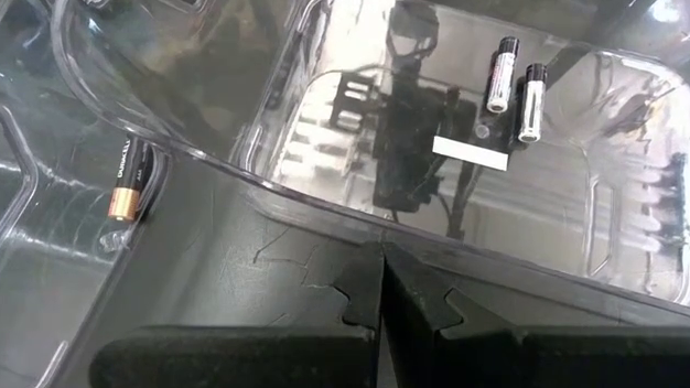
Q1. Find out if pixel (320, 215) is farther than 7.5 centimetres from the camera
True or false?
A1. True

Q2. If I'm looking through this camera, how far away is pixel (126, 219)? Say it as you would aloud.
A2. Seventeen centimetres

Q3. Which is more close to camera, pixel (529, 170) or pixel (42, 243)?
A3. Pixel (42, 243)

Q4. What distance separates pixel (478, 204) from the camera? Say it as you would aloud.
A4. Nineteen centimetres

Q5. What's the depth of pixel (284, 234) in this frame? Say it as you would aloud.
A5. Eighteen centimetres

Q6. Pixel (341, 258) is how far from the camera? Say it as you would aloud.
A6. Eighteen centimetres

